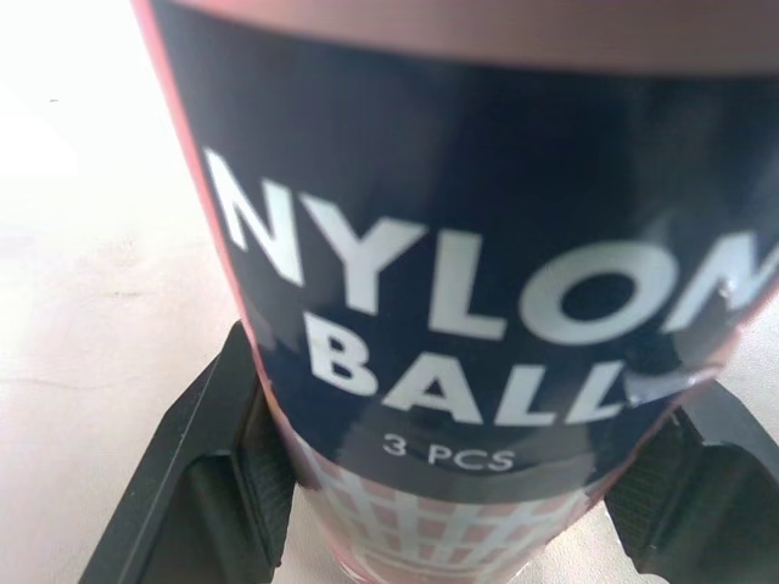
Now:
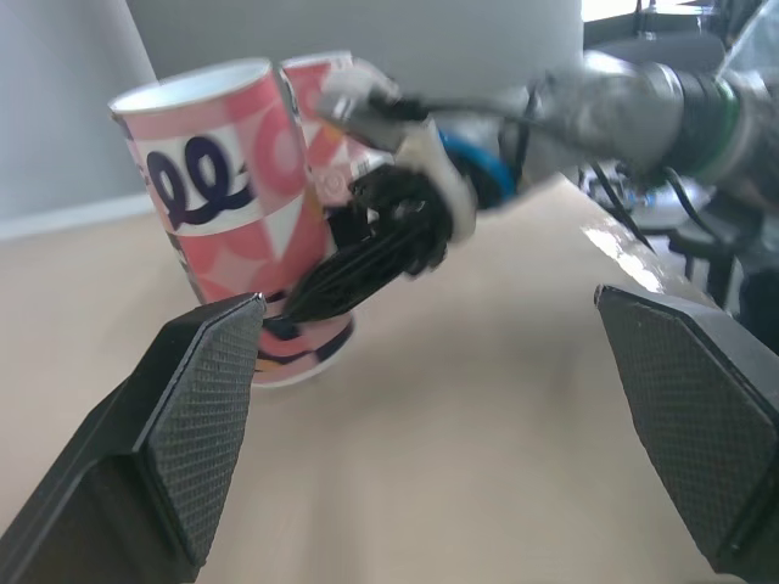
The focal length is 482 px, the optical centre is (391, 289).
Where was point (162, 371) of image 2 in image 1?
on the gripper
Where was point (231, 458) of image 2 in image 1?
on the gripper
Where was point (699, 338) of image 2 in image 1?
on the gripper
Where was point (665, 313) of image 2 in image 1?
on the gripper
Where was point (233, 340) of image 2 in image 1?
on the gripper
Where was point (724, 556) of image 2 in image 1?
on the gripper
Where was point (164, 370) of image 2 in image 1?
on the gripper
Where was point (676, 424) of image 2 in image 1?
on the gripper
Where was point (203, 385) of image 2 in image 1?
on the gripper
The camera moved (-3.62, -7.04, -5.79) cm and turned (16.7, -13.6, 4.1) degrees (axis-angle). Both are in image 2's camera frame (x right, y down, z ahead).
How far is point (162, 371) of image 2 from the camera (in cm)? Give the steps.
In image 1: it moves with the camera, so can't triangulate
Estimated depth ≈ 6.6 cm
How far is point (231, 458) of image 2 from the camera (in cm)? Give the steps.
In image 1: it moves with the camera, so can't triangulate
Estimated depth ≈ 8.0 cm
